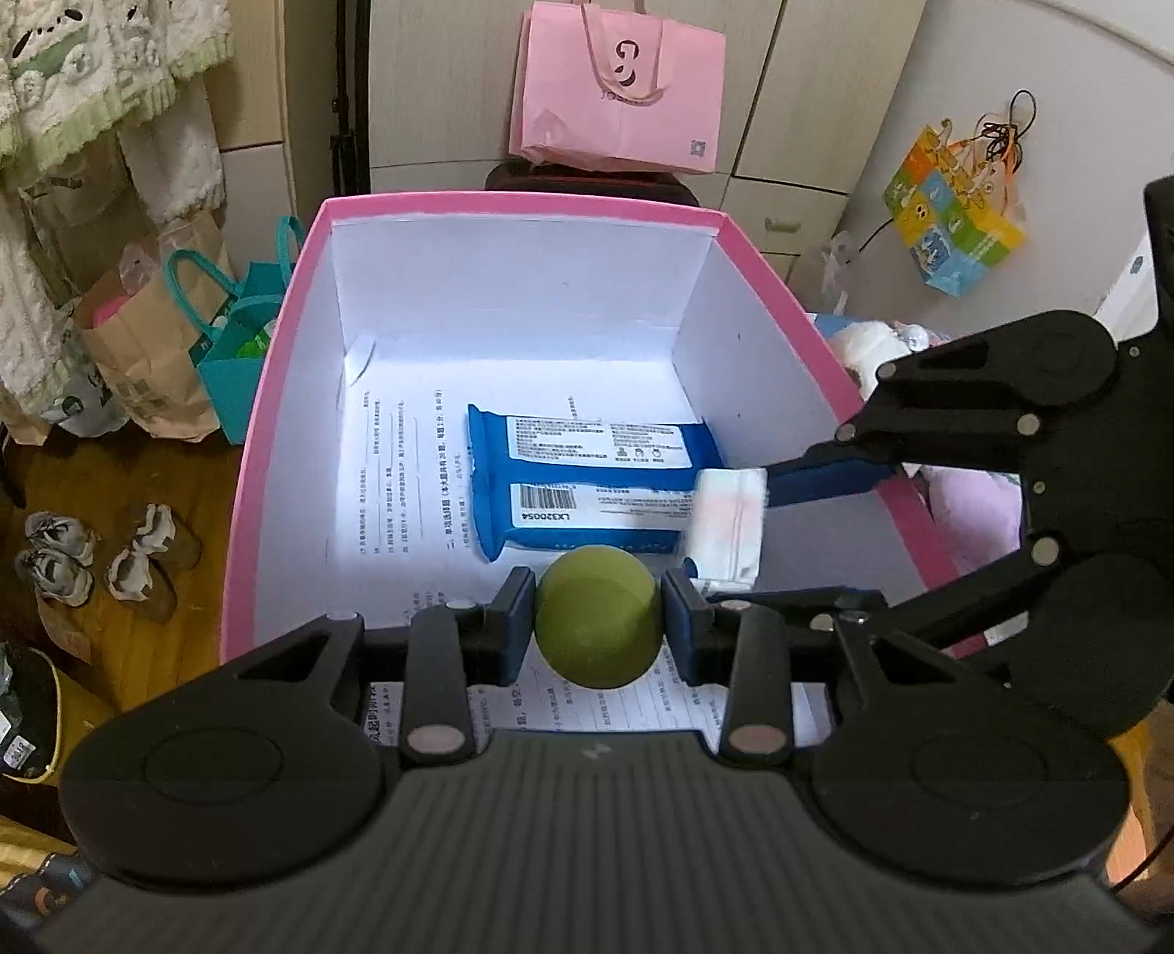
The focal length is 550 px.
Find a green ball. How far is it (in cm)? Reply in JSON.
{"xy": [596, 618], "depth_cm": 13.5}
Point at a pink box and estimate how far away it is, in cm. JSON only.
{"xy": [283, 353], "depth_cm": 16.0}
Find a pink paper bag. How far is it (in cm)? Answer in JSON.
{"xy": [621, 96], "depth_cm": 70.0}
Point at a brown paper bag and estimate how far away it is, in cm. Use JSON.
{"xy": [140, 360], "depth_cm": 64.2}
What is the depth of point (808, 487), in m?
0.18
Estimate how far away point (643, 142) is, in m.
0.74
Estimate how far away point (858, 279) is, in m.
1.15
